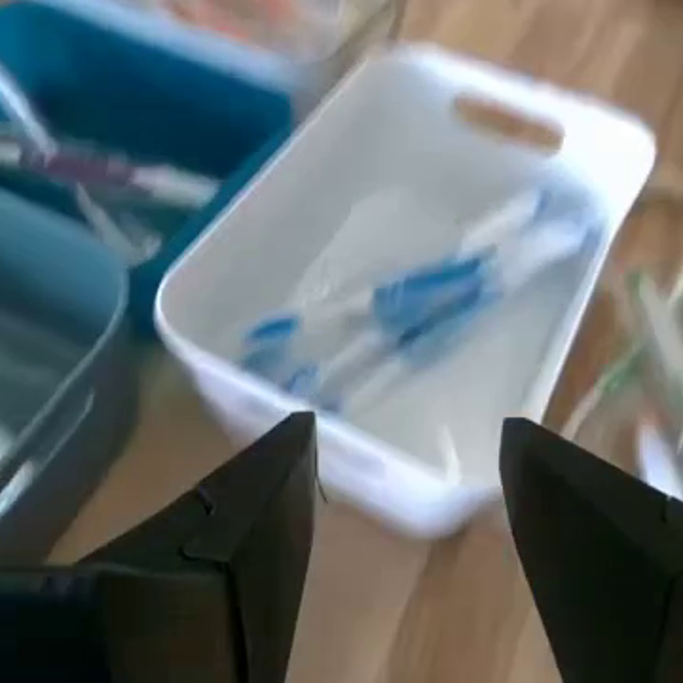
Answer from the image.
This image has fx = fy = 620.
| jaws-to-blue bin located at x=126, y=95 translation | left by 14.2 cm, up by 7.1 cm and forward by 27.9 cm |
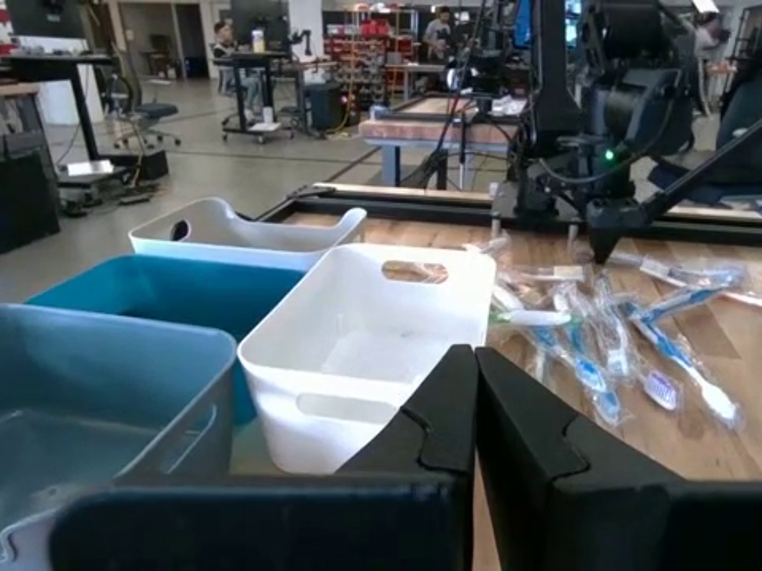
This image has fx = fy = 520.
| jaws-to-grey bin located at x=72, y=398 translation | left by 25.4 cm, down by 13.4 cm and forward by 20.5 cm |
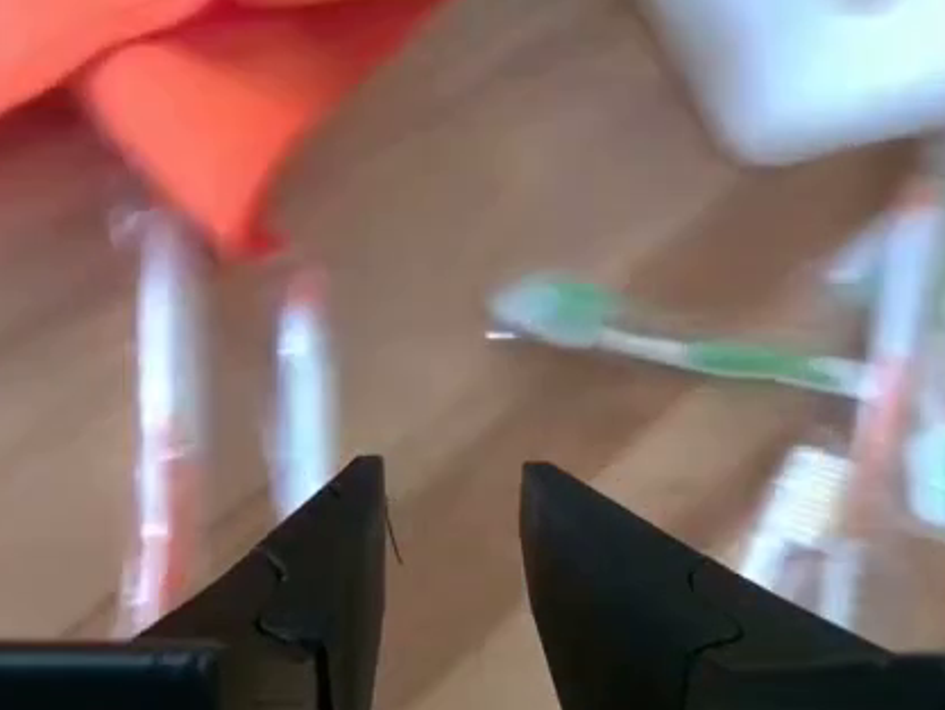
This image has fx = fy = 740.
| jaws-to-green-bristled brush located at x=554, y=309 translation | right by 3.6 cm, up by 0.4 cm and forward by 9.4 cm |
